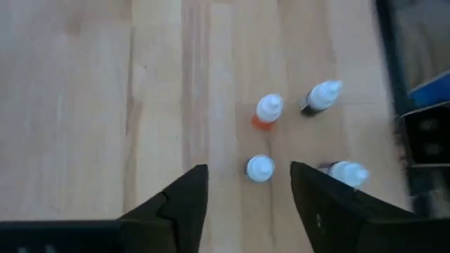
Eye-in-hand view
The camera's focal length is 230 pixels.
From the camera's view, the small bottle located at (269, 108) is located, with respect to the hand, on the right.
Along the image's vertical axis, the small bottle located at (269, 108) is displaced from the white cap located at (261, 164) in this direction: up.
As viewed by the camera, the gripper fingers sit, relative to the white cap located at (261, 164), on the left.
